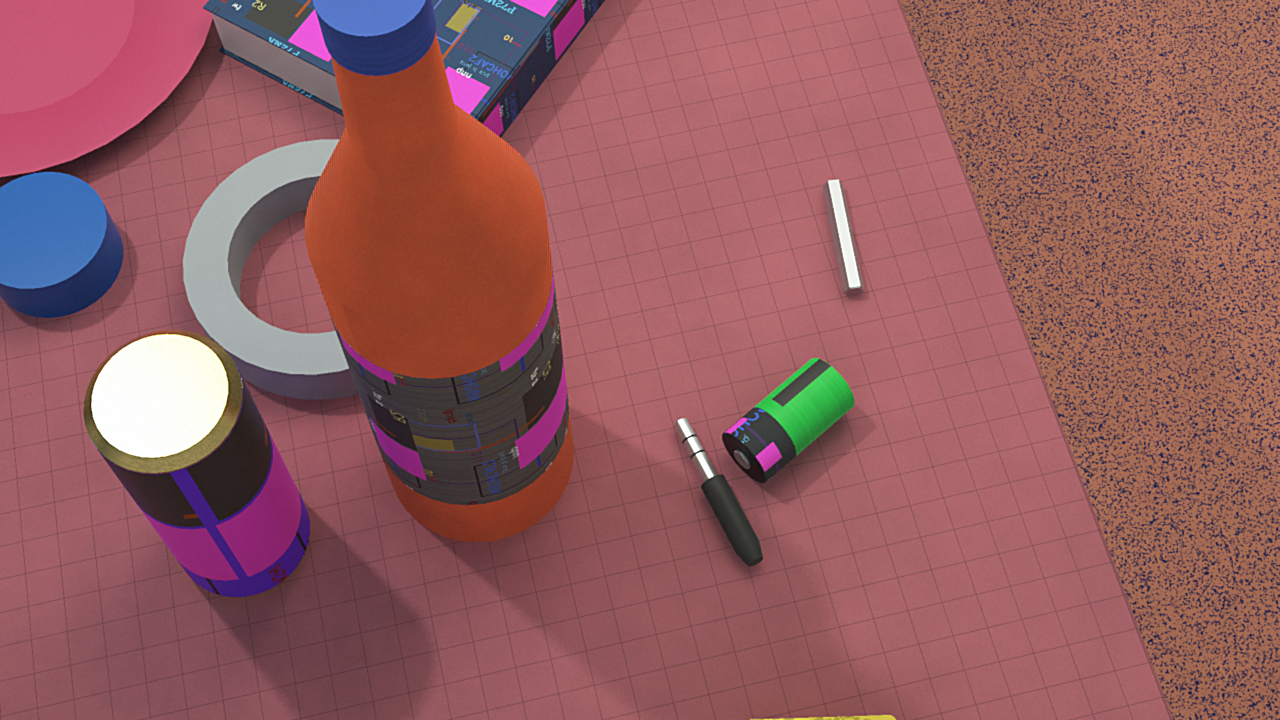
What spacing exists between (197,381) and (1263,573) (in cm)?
133.5

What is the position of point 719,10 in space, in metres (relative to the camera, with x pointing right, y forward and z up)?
(0.037, 0.821, 0.162)

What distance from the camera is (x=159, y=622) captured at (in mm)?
693

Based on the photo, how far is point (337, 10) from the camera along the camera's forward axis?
0.450 meters

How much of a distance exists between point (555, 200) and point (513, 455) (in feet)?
0.560

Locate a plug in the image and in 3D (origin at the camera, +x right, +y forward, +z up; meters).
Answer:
(721, 499), at (0.032, 0.702, -0.055)

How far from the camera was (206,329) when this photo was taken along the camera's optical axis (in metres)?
0.723

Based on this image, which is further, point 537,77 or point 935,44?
point 935,44

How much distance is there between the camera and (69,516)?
0.713m

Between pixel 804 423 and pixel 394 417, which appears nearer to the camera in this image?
pixel 394 417

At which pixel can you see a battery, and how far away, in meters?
[788, 420], 0.700 meters

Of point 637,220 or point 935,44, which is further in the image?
point 935,44

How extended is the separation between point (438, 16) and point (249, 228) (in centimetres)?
12.6

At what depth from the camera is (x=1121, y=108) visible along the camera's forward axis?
192.1cm

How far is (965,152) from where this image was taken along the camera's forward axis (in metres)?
1.899

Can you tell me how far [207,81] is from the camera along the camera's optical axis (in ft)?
2.649

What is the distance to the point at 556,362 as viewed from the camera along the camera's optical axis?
62.6cm

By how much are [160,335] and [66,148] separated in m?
0.216

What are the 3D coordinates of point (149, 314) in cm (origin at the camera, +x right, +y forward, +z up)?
(-20.9, 75.4, 1.9)
